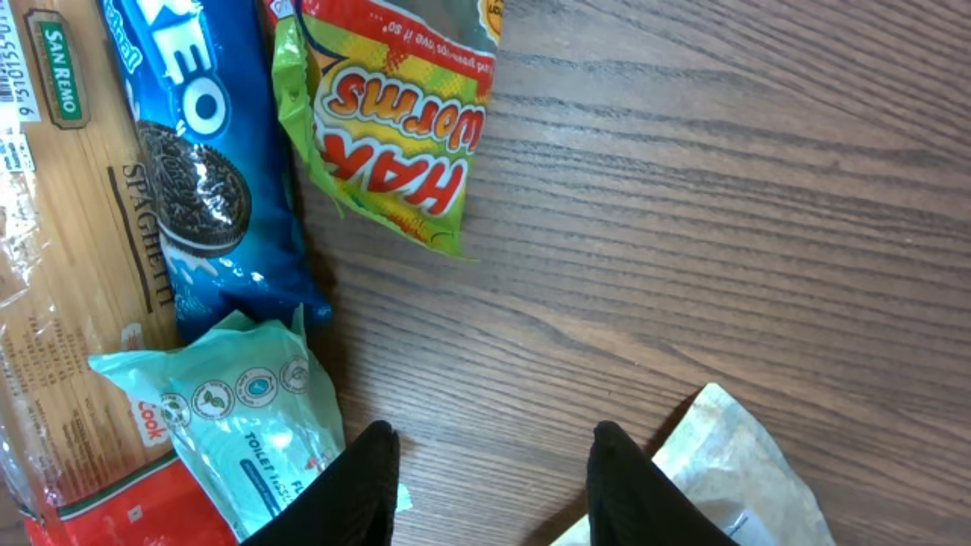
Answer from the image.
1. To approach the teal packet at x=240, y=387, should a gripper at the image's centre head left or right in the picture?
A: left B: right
A
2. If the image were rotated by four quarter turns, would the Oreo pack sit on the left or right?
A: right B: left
B
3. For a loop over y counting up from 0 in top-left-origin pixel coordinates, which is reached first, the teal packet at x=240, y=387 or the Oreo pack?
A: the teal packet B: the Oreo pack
B
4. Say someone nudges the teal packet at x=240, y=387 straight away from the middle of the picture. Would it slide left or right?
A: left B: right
A
